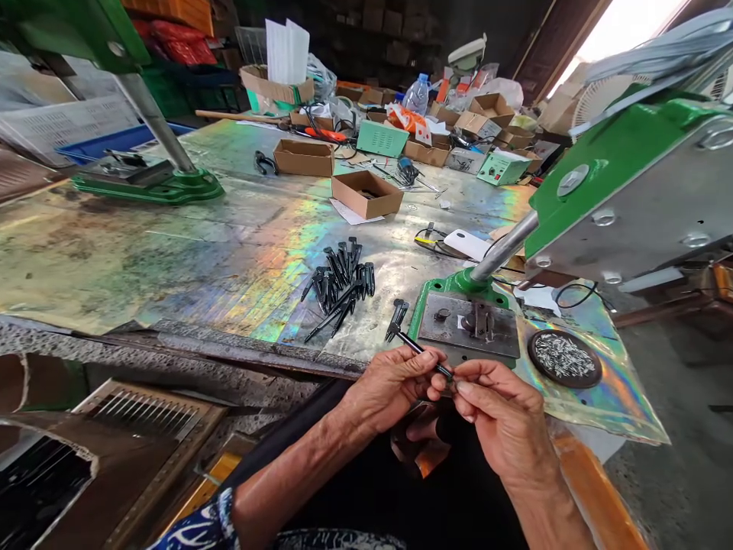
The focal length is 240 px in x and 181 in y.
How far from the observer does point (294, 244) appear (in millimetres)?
513

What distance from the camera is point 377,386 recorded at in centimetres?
21.5

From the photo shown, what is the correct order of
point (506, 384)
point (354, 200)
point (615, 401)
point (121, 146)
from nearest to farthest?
point (506, 384)
point (615, 401)
point (354, 200)
point (121, 146)

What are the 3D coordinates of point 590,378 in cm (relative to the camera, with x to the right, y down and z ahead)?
(34.8, 21.5, 33.8)

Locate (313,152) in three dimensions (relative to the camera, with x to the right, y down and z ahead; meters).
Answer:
(-0.143, -0.452, 0.689)

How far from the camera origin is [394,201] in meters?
0.591

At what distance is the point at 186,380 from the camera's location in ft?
2.671

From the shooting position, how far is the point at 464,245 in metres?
0.528

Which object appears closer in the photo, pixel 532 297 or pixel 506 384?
pixel 506 384

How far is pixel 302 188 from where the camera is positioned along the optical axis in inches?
25.94

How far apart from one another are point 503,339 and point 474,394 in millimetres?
183

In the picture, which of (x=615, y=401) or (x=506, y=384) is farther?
(x=615, y=401)

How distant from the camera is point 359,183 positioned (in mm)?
659

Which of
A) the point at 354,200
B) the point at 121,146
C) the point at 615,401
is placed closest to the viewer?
the point at 615,401

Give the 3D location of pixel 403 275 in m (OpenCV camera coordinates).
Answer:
(0.077, 0.001, 0.477)

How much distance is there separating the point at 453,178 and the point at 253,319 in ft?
2.717

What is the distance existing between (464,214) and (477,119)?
2.239ft

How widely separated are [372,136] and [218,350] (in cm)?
89.9

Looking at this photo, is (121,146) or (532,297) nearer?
(532,297)

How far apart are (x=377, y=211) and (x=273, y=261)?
293 millimetres

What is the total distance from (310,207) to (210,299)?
35.0 cm

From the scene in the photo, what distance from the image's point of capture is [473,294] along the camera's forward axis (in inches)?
16.39

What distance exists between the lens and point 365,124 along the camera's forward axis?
30.97 inches
